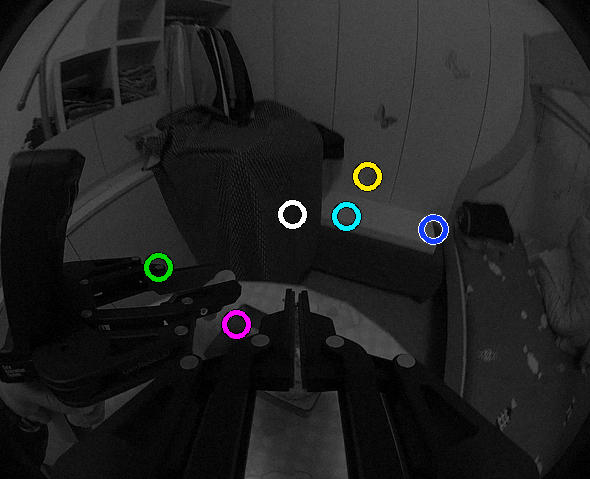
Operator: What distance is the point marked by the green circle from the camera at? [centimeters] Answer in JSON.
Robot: {"result_cm": 14.7}
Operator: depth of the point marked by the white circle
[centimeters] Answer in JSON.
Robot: {"result_cm": 86.4}
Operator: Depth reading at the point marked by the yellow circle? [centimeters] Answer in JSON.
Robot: {"result_cm": 121.4}
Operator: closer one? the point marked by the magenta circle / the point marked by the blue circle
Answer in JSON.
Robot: {"result": "point marked by the magenta circle"}
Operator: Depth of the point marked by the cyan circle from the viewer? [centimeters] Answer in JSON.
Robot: {"result_cm": 113.2}
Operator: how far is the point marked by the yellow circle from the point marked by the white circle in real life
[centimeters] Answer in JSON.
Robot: {"result_cm": 61.0}
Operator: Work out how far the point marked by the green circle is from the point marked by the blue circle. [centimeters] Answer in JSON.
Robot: {"result_cm": 123.1}
